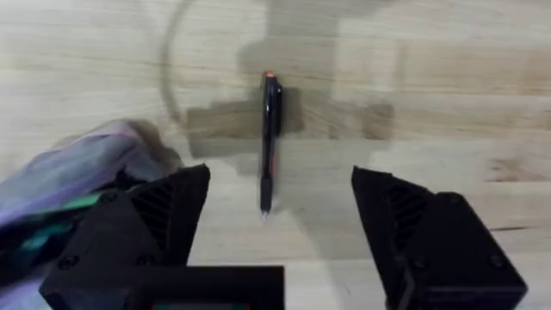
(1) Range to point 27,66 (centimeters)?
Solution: 25.3 cm
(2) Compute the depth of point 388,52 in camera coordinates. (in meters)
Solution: 0.276 m
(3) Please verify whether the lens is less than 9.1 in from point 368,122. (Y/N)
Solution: N
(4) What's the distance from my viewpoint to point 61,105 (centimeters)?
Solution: 26.5 cm
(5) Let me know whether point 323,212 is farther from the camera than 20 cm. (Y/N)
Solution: Y
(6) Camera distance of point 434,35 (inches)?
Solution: 10.8 in
